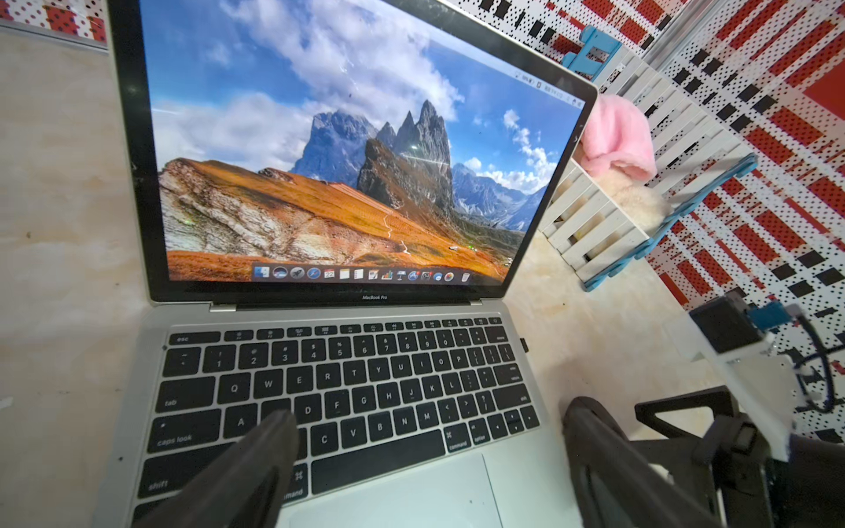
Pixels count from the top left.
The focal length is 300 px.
- Teleop check — nudging the hand 60 mm forward, would it still be short of the laptop?
[1] No
[2] Yes
- [2]
- Estimate the left/right move needed to align the gripper with the laptop.
[1] right: 48 mm
[2] left: 48 mm
- [2]
